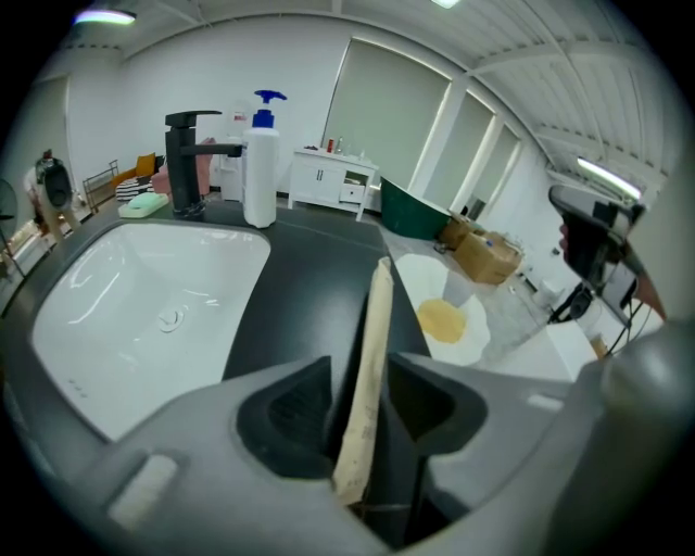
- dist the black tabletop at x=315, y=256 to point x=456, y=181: 3.42 metres.
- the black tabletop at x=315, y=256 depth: 0.22 metres.
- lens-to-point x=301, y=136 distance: 1.79 metres.
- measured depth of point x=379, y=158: 2.19 metres.
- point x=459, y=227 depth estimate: 2.22 metres.
